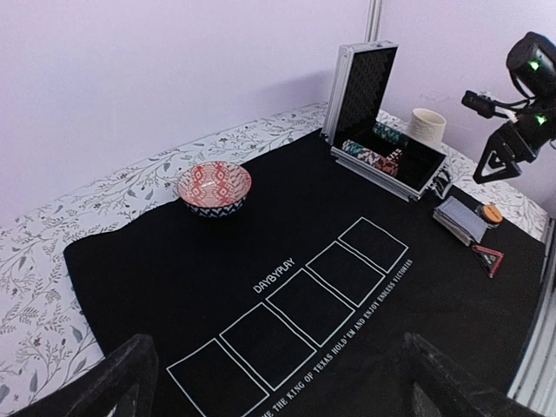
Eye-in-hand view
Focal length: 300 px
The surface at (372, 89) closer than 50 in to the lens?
Yes
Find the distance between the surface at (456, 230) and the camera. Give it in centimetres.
About 44.8 cm from the camera.
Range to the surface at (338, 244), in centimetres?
Its depth is about 44.3 cm.
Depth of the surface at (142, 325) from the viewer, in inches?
It's roughly 12.7 in from the lens.
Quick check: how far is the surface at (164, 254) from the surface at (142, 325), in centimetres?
Looks like 11.5 cm.
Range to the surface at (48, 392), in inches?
Looks like 9.4 in.
